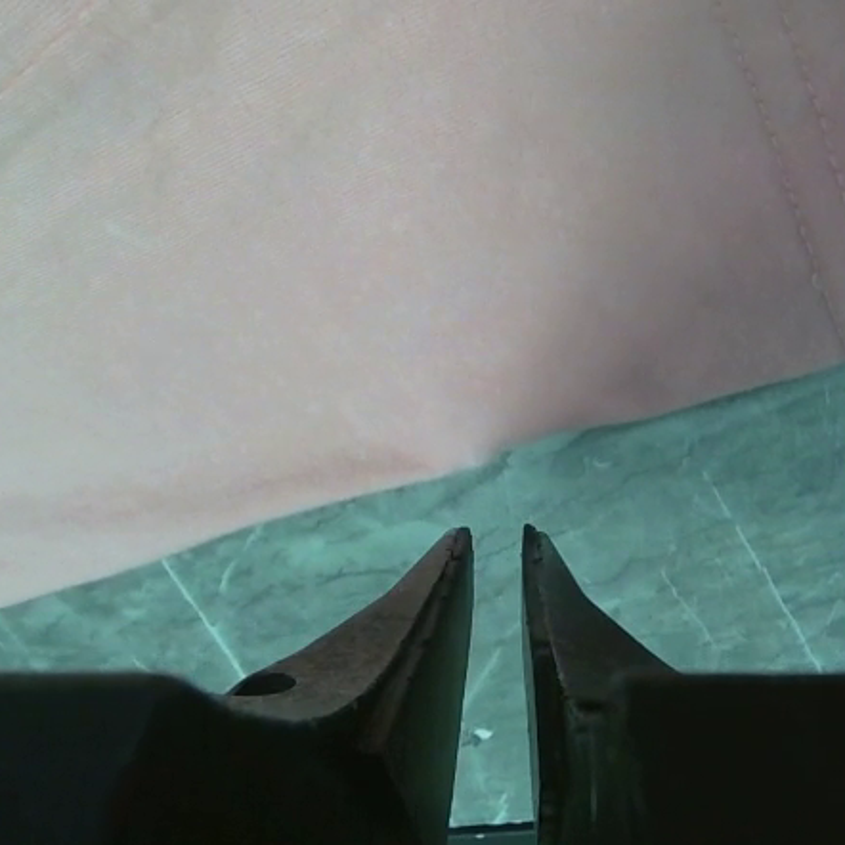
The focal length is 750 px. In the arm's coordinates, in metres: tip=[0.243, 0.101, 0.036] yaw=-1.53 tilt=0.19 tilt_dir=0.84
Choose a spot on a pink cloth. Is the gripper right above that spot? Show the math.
Pink cloth: at (245, 262)
Spot straight below the gripper: (515, 458)
Error right in the picture ≈ -0.051 m
Error up in the picture ≈ 0.046 m
Picture right, in the arm's axes = (cos(yaw), sin(yaw)) = (cos(-1.53), sin(-1.53)) = (0.041, -0.999)
Picture up, in the arm's axes = (-sin(yaw), cos(yaw)) = (0.999, 0.041)
Move = error right × picture right + error up × picture up = -0.051 × (0.041, -0.999) + 0.046 × (0.999, 0.041) = (0.044, 0.053) m
Target = tip + move = (0.243, 0.101) + (0.044, 0.053) = (0.287, 0.154) m
Distance to move = √(0.044² + 0.053²) = 0.069 m
Lined up (within 0.02 m)? 0.069 ≥ 0.02, so no
